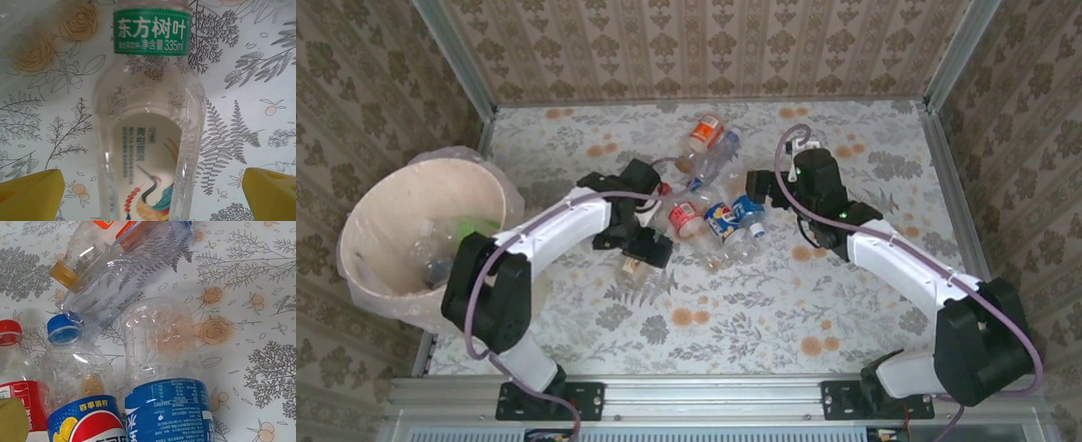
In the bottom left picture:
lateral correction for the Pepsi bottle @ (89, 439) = Left
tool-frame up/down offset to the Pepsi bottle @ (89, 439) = 4.4 inches down
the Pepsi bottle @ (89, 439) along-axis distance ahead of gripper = 3.2 inches
